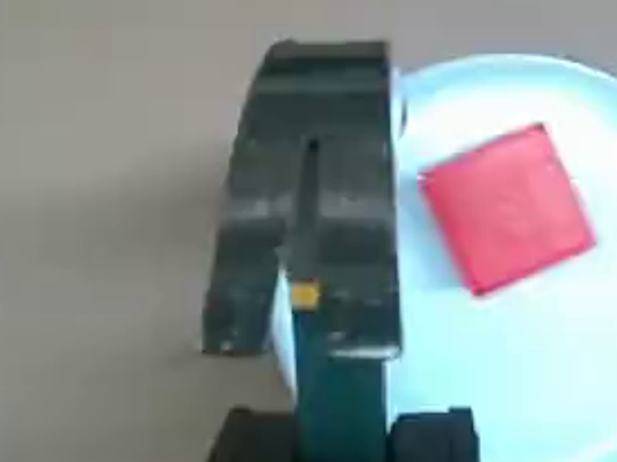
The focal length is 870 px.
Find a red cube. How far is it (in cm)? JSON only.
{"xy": [505, 205], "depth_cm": 29.7}
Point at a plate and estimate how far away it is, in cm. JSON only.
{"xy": [595, 366], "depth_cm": 34.5}
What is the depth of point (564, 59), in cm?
34.8
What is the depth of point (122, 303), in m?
0.347
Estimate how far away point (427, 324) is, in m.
0.340
